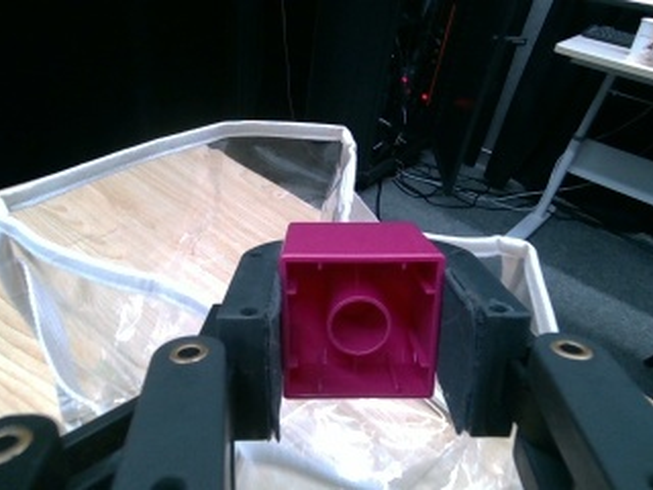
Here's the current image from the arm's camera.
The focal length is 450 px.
Q: What depth would a depth sensor at the camera report for the spot at <105, 321> (centimetres)? No need to be exact. Spell it out.
A: twenty-one centimetres
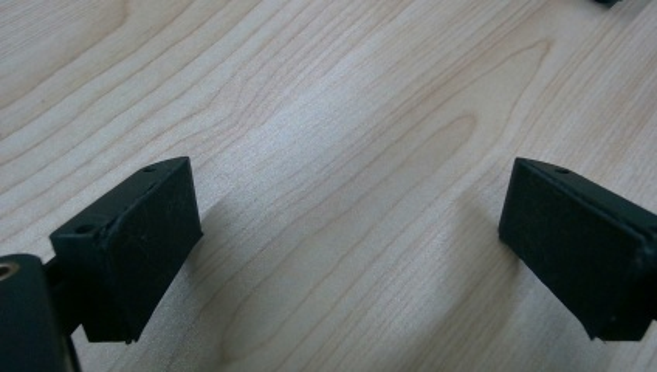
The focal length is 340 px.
Q: What depth would a depth sensor at the camera report for the bare wooden worktop at <333, 117> (centimetres)? No need to be exact. Spell it out.
A: eleven centimetres
